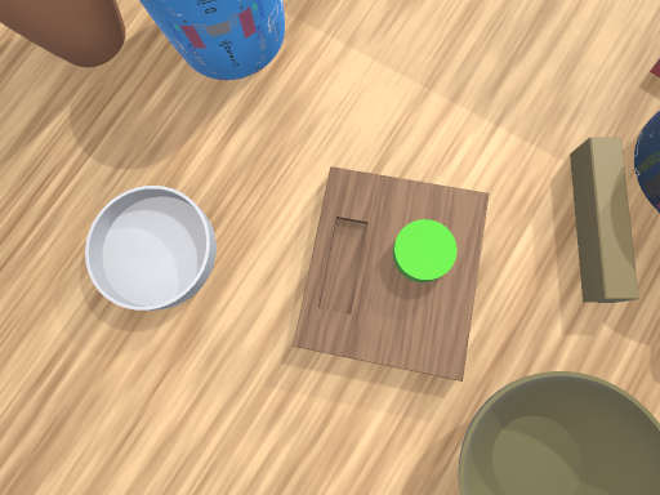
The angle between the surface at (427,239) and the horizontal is 0°.
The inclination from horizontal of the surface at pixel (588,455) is 44°.
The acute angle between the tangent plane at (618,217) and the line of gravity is 90°.
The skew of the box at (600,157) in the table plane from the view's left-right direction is 89°.
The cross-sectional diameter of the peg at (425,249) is 3.4 cm.
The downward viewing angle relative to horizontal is 79°.
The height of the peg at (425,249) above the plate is 1.3 cm.
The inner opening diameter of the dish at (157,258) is 7.1 cm.
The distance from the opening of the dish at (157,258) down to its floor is 1.4 cm.
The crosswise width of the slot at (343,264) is 1.9 cm.
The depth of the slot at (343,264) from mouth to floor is 0.5 cm.
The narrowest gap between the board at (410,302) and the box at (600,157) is 5.4 cm.
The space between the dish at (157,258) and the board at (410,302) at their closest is 5.9 cm.
